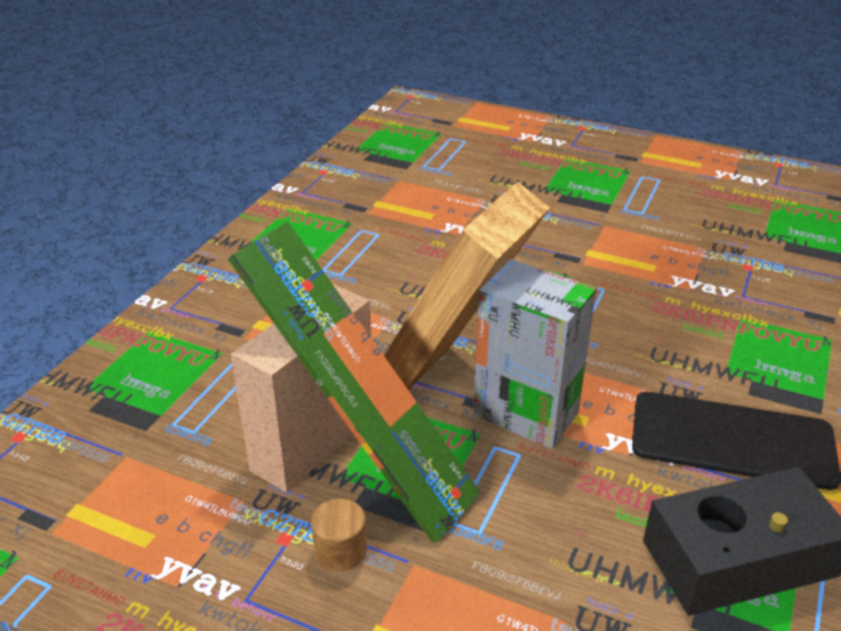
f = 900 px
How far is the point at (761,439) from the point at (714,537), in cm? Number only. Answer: 15.6
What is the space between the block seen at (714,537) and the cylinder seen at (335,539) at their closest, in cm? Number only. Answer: 20.2
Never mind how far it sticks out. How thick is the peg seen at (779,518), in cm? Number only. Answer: 1.0
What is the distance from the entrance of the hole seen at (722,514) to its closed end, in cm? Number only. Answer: 2.5
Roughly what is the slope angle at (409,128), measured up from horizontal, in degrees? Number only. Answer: 0
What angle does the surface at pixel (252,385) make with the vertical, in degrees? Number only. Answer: 0
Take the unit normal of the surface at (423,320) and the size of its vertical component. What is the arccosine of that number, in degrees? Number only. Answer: 90
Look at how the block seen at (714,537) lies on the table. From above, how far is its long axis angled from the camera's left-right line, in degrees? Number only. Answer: 16
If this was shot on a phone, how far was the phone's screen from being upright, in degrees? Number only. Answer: 37
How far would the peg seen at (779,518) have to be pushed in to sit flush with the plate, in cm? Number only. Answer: 0.8
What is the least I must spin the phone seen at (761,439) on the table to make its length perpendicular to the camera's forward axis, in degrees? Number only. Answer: 14
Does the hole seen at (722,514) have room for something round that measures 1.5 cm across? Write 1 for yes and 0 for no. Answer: 1
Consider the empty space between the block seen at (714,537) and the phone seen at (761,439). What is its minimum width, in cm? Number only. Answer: 2.4
